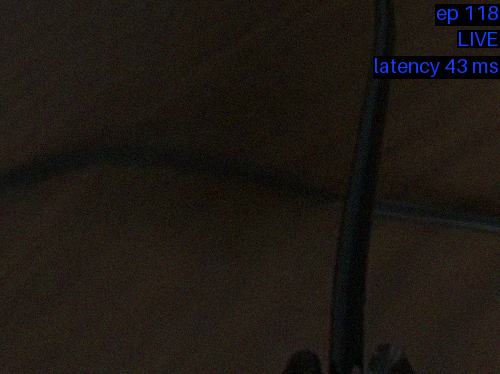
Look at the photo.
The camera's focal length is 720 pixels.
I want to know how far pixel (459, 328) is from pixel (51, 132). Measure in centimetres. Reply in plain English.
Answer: It comes to 13.2 cm.
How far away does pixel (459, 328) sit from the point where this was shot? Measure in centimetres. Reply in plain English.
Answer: Approximately 19.4 cm.
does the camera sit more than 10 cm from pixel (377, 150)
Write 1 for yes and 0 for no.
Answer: 1
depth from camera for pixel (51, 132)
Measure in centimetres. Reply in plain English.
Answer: It's roughly 22.2 cm from the lens.
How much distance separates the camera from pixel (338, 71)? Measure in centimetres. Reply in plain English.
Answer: It's roughly 21.5 cm from the lens.
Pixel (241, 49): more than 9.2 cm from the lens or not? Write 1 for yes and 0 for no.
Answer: 1
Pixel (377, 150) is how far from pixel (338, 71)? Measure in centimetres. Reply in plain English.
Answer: I'd say 2.8 cm.
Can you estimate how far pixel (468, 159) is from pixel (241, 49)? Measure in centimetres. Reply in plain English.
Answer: Best guess: 7.7 cm.
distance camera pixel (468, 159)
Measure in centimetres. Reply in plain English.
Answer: Roughly 20.4 cm from the viewpoint.
